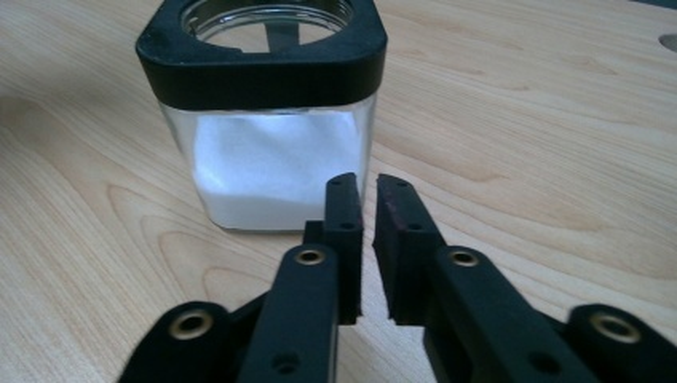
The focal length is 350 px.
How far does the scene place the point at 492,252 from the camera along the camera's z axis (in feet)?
0.485

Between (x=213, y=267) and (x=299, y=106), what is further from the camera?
(x=213, y=267)

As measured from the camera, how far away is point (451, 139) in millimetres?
198

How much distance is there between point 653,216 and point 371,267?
0.140 meters

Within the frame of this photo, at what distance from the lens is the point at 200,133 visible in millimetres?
115

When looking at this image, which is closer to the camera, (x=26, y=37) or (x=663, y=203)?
(x=663, y=203)

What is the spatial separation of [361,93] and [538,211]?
0.374 feet

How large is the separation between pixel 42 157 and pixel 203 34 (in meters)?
0.129

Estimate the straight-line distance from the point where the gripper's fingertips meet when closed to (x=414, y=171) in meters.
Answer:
0.077

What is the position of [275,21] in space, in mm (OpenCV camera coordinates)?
(-25, -69, 141)

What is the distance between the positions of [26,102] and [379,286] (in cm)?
24.6

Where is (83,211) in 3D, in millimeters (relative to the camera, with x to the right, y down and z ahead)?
(-118, 9, 160)

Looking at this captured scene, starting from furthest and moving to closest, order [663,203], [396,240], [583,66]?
[583,66] > [663,203] > [396,240]

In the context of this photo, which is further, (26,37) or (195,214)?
(26,37)

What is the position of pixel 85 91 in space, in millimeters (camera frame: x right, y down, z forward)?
(-166, -66, 227)

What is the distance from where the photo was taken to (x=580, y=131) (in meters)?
0.205

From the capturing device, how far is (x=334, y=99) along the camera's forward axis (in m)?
0.100

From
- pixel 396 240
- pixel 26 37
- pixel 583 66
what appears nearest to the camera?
pixel 396 240

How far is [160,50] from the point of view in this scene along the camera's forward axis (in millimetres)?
93

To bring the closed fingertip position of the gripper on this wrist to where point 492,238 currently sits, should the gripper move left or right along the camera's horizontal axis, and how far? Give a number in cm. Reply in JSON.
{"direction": "right", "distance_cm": 5.9}

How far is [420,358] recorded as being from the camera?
118mm

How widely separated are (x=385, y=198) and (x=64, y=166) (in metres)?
0.180

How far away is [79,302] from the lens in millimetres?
130

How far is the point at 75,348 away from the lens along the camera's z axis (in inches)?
4.69

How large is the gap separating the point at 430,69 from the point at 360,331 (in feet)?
0.646

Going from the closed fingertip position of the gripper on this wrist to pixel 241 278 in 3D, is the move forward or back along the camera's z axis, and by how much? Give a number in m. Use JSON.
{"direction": "forward", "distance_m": 0.025}

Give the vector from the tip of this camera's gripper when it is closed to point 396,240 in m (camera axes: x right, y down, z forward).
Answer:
(0.004, 0.004, -0.036)
